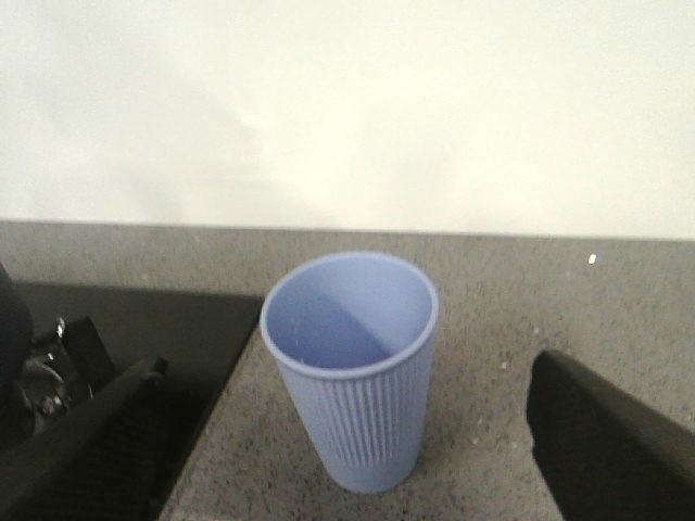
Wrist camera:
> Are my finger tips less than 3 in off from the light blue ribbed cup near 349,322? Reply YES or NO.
NO
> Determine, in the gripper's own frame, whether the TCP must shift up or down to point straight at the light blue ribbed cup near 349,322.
down
